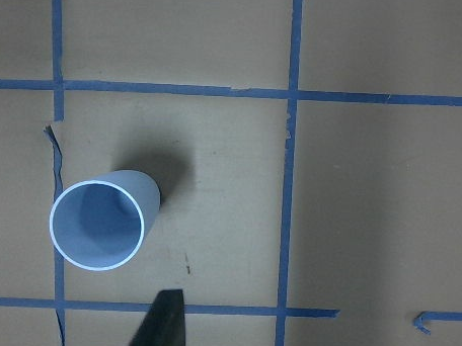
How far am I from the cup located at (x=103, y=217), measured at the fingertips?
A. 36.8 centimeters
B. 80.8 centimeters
A.
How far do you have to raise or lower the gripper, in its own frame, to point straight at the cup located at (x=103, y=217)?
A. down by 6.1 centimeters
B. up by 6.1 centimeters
A.
